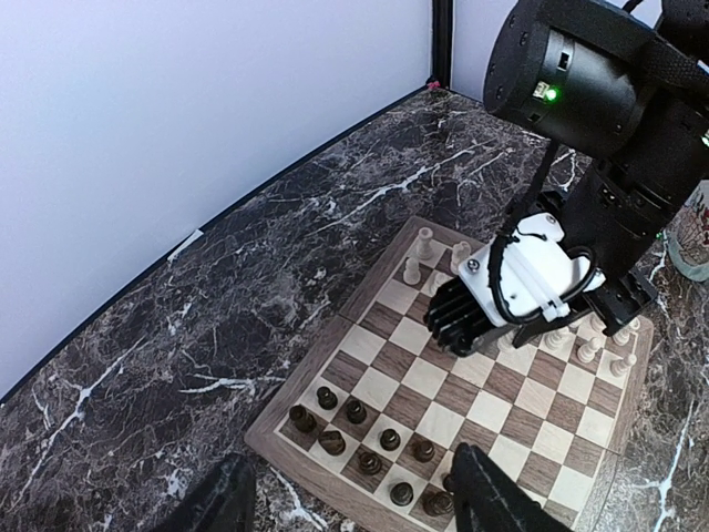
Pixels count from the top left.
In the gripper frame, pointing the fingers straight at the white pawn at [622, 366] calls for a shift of 0.24 meters right and 0.10 meters down.
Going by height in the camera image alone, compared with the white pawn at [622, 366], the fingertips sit lower.
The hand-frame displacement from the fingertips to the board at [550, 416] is 0.16 meters right, 0.13 meters down and 0.13 meters forward.
